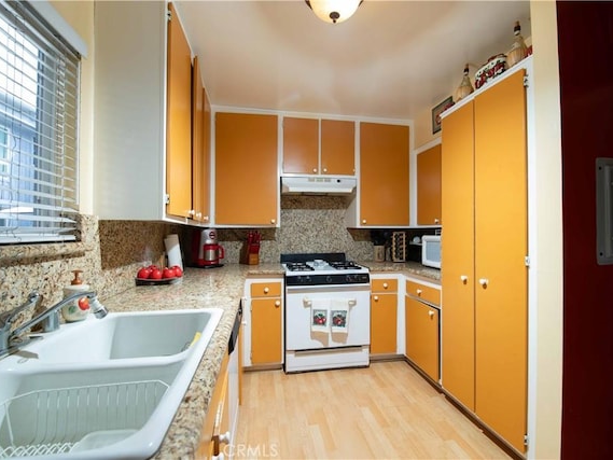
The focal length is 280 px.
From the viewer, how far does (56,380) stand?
728mm

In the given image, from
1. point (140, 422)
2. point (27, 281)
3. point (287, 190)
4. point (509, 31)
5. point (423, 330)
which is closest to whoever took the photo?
point (140, 422)

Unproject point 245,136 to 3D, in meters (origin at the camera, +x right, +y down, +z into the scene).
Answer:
(-0.57, -0.87, 2.63)

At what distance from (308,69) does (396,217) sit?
5.26ft

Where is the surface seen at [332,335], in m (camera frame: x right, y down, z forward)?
(0.23, 0.90, 2.39)

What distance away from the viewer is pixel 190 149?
1.71 m

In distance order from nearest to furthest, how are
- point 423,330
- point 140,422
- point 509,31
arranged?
point 140,422, point 509,31, point 423,330

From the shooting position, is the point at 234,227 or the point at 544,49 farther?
the point at 234,227

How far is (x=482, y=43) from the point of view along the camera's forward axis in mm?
1675

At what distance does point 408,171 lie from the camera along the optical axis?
287 cm

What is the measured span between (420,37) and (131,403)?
84.0 inches

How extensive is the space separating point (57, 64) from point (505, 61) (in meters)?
2.09

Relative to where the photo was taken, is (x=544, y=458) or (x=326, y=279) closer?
(x=544, y=458)

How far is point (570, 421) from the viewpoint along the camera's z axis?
1.14 m

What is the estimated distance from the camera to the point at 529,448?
4.33 ft

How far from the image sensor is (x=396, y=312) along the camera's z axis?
2534mm

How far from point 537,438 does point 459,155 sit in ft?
5.03

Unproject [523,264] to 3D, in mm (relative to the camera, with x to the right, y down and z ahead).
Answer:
(1050, 167, 1325)

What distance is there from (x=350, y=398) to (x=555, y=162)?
1873mm

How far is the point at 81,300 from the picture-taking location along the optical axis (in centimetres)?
105

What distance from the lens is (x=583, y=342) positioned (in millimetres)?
1147

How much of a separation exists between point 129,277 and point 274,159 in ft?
5.09

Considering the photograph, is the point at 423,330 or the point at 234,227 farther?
the point at 234,227
